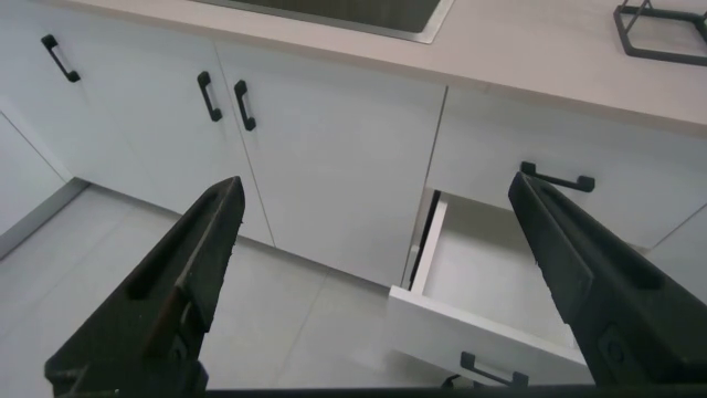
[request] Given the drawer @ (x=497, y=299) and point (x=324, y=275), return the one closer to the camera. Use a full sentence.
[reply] In the comparison between the drawer @ (x=497, y=299) and point (x=324, y=275), the closer to the camera is the drawer @ (x=497, y=299).
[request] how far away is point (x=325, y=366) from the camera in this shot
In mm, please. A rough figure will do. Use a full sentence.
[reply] From the viewpoint of this photo, point (x=325, y=366) is 937 millimetres away.
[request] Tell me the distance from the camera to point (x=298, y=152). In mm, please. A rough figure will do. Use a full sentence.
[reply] The distance from the camera to point (x=298, y=152) comes out to 692 millimetres.
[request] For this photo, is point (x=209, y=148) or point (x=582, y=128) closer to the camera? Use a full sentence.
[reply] For point (x=209, y=148) versus point (x=582, y=128), closer to the camera is point (x=582, y=128).
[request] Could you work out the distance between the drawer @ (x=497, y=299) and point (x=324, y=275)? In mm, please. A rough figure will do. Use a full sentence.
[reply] The distance from the drawer @ (x=497, y=299) to point (x=324, y=275) is 531 millimetres.
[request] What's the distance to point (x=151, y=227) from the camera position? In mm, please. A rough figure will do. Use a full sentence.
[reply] In camera coordinates, point (x=151, y=227) has a depth of 1180 millimetres.
